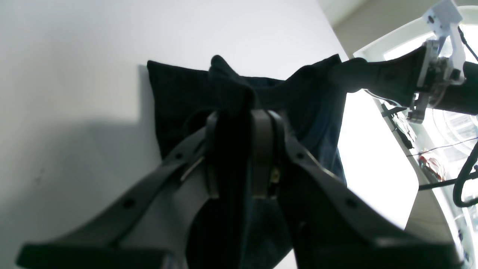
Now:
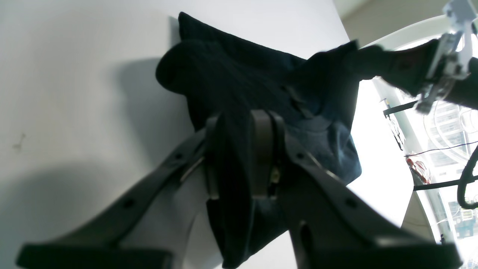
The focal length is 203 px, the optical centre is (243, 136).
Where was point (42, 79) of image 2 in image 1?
[55, 120]
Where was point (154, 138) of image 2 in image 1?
[151, 162]
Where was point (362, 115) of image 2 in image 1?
[359, 119]
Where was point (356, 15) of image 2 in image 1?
[354, 15]
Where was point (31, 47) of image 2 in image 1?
[45, 93]
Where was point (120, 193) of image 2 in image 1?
hidden
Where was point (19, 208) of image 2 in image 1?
[41, 230]
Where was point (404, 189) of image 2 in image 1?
[409, 190]
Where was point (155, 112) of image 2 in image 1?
[152, 138]
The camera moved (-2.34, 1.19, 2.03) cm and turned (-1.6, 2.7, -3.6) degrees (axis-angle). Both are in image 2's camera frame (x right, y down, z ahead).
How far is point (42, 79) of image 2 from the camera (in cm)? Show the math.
Match in image 1: (55, 120)
Lens distortion: small
Corrected for the turn = (55, 120) rotated by (1.6, -2.7, 3.6) degrees = (37, 101)
Disparity in y = 101 - 79 = 22 px
Pixels from centre = 101 - 136 = -35 px
Depth = (focal length * move down - pixels from centre * move ahead) / disparity = (203 * 1.19 - (-35) * 2.03) / 22 = (241.57 - (-71.05)) / 22 = 312.62 / 22 = 14.2 cm
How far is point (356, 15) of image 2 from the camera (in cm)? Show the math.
Match in image 1: (354, 15)
Lens distortion: small
Corrected for the turn = (354, 15) rotated by (1.6, -2.7, 3.6) degrees = (351, 17)
Disparity in x = 351 - 356 = -5 px, too small to triangulate
Estimated depth ≈ 145.6 cm
